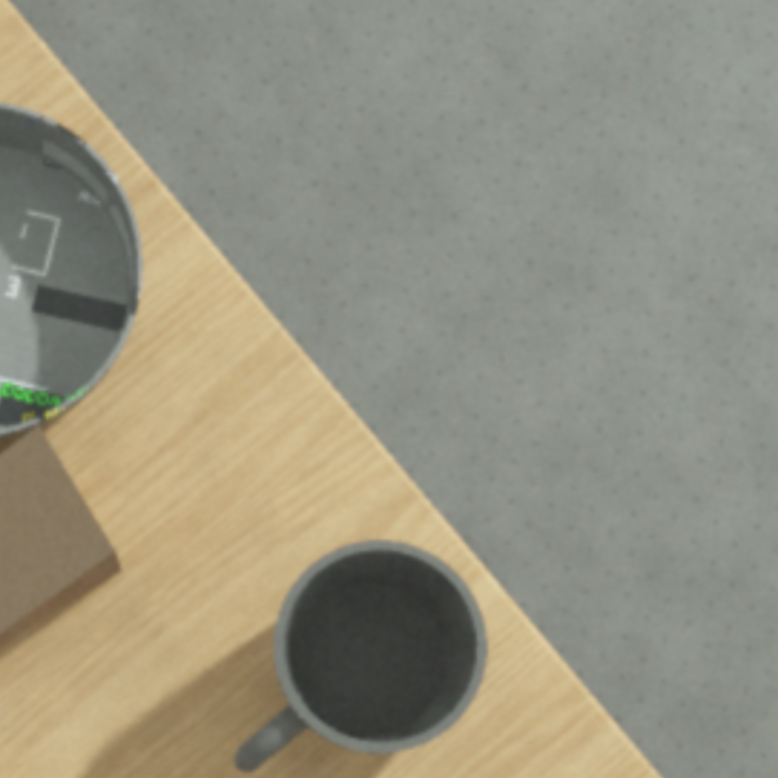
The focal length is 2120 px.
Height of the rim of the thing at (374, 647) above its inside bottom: 6 cm
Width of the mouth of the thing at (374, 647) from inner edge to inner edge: 7 cm
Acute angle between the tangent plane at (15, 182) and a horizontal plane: 0°
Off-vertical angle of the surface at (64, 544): 61°
